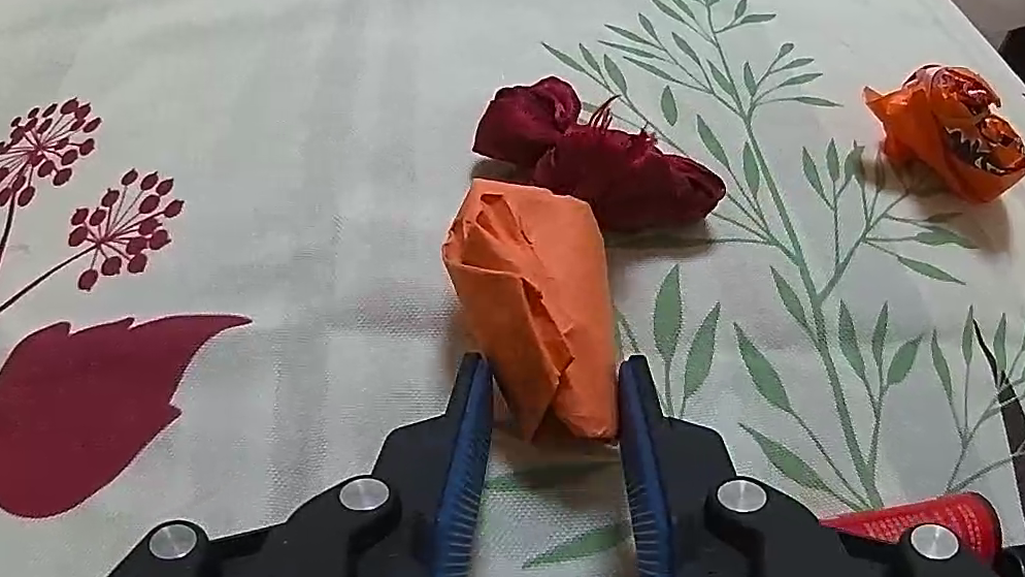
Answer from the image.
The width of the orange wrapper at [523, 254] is 2.8 centimeters.
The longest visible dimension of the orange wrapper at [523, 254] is 4.5 centimeters.
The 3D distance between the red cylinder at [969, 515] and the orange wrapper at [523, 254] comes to 10.6 centimeters.
